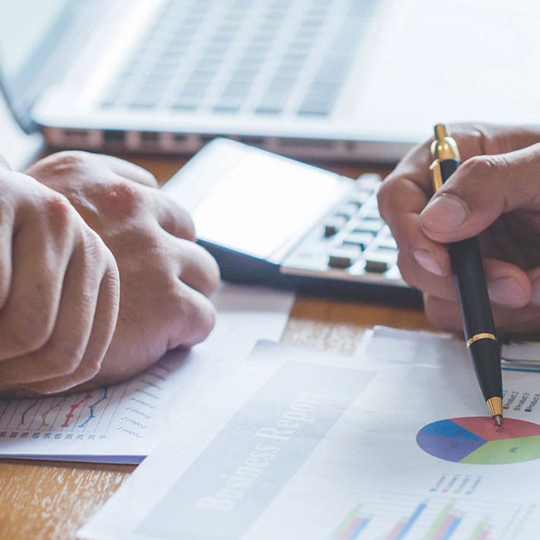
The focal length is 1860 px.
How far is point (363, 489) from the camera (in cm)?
65.4
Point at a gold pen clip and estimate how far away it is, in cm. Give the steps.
Position in the image: (441, 153)
Edges: (437, 191), (444, 125)
Apparent size = sqrt((444 - 437)^2 + (191 - 125)^2) = 66 px
Physical size: about 2.8 cm
Distance = focal length * physical size / apparent size = 1860 * 2.8 / 66 = 78.9 cm
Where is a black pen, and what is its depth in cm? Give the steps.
Position in the image: (471, 285)
Edges: (439, 123), (501, 425)
Apparent size = sqrt((501 - 439)^2 + (425 - 123)^2) = 308 px
Physical size: about 12.3 cm
Distance = focal length * physical size / apparent size = 1860 * 12.3 / 308 = 74.3 cm
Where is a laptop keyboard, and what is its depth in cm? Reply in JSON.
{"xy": [255, 36], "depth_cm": 107.9}
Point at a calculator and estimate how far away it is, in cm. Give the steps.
Position in the image: (291, 223)
Edges: (177, 173), (420, 299)
Apparent size = sqrt((420 - 177)^2 + (299 - 173)^2) = 274 px
Physical size: about 12.6 cm
Distance = focal length * physical size / apparent size = 1860 * 12.6 / 274 = 85.5 cm
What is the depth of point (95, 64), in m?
1.032
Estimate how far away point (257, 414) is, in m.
0.705
